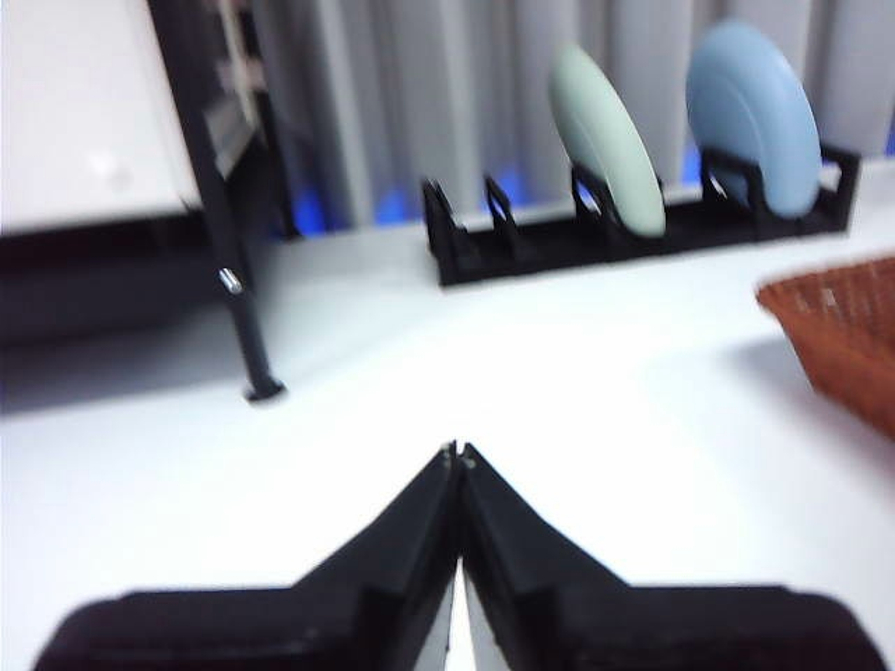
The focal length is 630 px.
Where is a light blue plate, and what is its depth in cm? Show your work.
Position in the image: (747, 104)
Edge pixels: (694, 56), (818, 169)
Size in pixels = sqrt((818 - 694)**2 + (169 - 56)**2) = 168 px
Real size ~ 15.7 cm
Depth = focal length * real size / size in pixels = 630 * 15.7 / 168 = 58.9 cm
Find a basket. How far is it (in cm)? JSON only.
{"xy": [836, 334], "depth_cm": 34.0}
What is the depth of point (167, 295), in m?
0.387
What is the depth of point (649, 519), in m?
0.322
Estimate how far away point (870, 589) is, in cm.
27.5
